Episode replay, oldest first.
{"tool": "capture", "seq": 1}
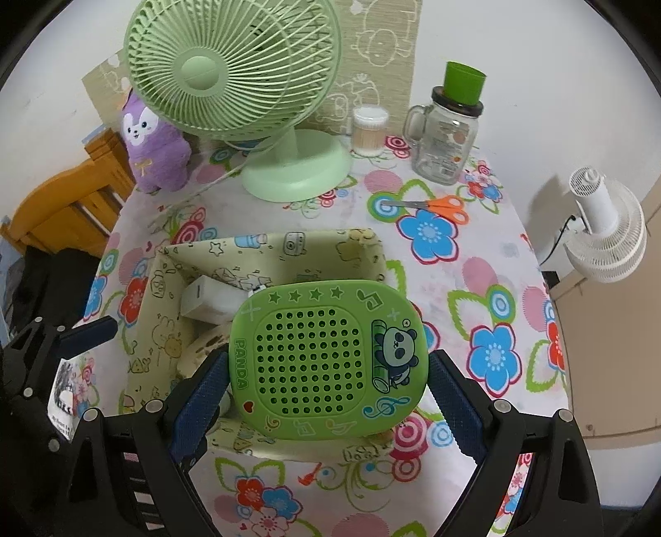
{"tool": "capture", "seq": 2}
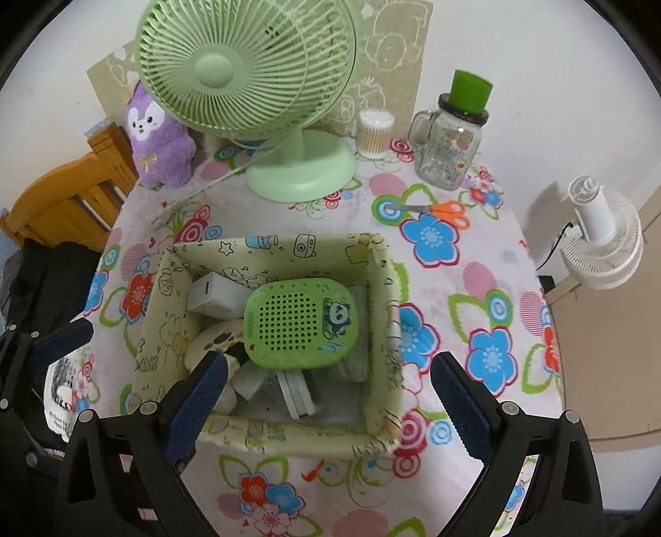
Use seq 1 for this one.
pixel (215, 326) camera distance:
9.1 in.
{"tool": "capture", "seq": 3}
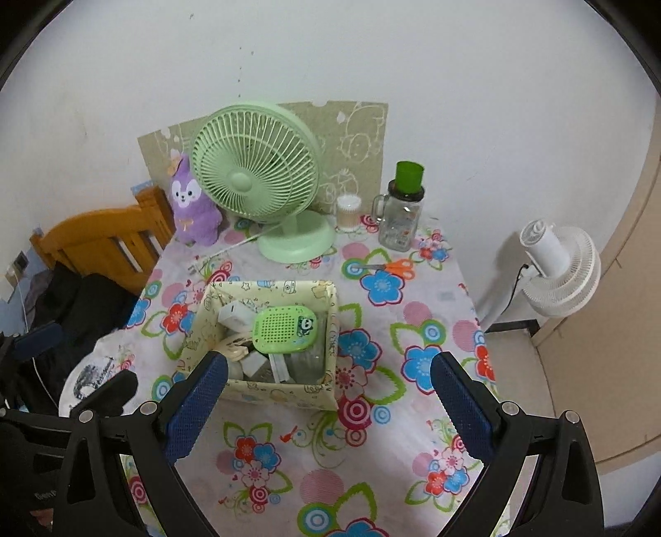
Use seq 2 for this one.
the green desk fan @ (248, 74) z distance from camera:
5.6 in.
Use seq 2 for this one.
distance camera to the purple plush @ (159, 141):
11.4 in.
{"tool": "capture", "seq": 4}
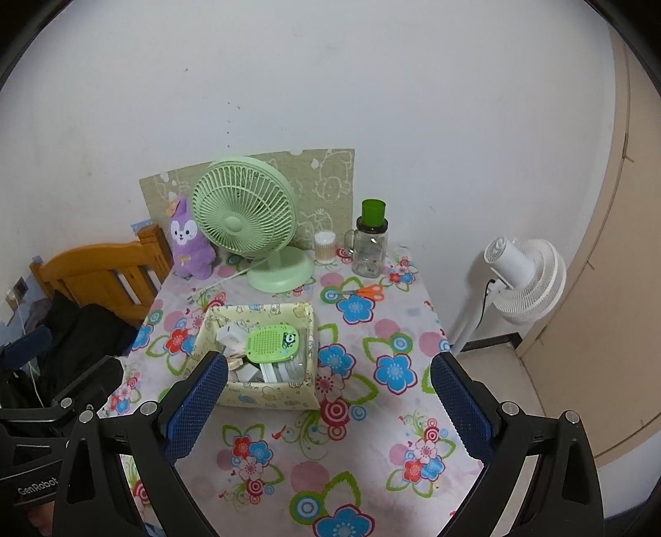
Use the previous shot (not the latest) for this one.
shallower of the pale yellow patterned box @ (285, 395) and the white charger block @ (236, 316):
The pale yellow patterned box.
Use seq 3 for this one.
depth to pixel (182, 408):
2.6 in.
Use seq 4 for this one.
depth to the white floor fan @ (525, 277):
23.1 in.
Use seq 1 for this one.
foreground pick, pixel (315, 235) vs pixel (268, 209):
Pixel (315, 235).
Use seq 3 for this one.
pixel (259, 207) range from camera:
14.7 in.
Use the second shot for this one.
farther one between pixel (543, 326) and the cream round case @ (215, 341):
Pixel (543, 326).
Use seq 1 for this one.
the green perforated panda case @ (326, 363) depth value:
4.2 in.
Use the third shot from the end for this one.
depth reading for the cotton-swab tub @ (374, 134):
13.3 in.
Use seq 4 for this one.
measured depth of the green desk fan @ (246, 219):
16.4 in.
